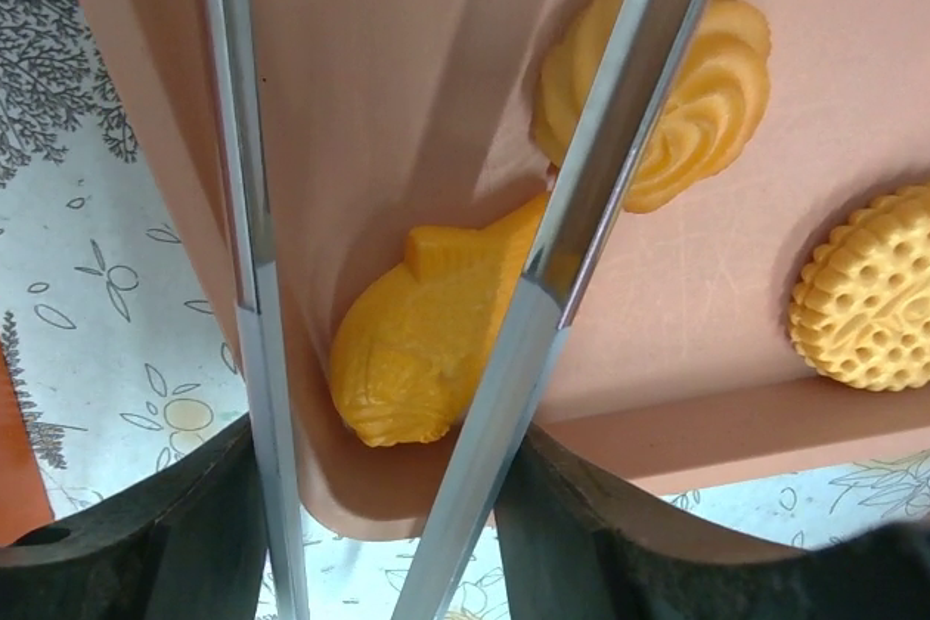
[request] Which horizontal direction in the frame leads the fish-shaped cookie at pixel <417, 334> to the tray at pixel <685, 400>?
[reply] right
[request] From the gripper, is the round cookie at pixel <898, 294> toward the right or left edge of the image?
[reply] right
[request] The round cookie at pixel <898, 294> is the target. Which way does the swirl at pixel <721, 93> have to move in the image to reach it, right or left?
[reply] right
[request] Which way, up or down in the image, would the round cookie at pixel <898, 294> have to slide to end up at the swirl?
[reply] up
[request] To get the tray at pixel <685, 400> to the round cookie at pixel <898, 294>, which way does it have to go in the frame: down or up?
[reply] up
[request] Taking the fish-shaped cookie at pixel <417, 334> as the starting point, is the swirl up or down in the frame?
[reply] up
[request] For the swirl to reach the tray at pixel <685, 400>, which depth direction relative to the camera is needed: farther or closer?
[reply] farther
